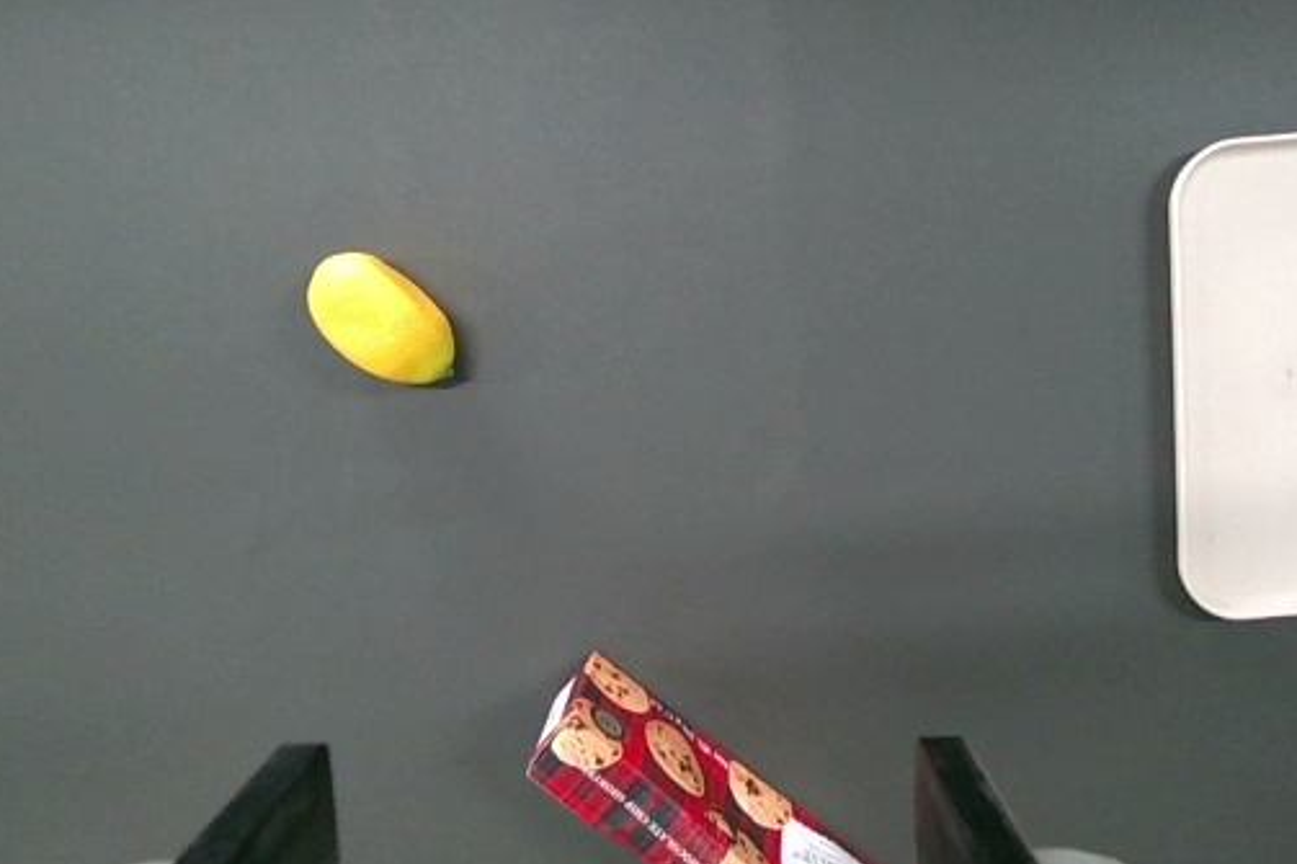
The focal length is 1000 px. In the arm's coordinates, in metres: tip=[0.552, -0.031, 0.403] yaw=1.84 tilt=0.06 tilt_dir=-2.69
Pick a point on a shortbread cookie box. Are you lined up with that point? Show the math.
Shortbread cookie box: pixel (622, 759)
Spot straight below the gripper: (673, 439)
Error right in the picture ≈ -0.026 m
Error up in the picture ≈ -0.151 m
Picture right, in the arm's axes = (cos(yaw), sin(yaw)) = (cos(1.84), sin(1.84)) = (-0.266, 0.964)
Picture up, in the arm's axes = (-sin(yaw), cos(yaw)) = (-0.964, -0.266)
Move = error right × picture right + error up × picture up = -0.026 × (-0.266, 0.964) + (-0.151) × (-0.964, -0.266) = (0.152, 0.015) m
New position = tip + move = (0.552, -0.031) + (0.152, 0.015) = (0.704, -0.016) m
Length of the move = √(0.152² + 0.015²) = 0.153 m
Lined up (within 0.02 m)? 0.153 ≥ 0.02, so no
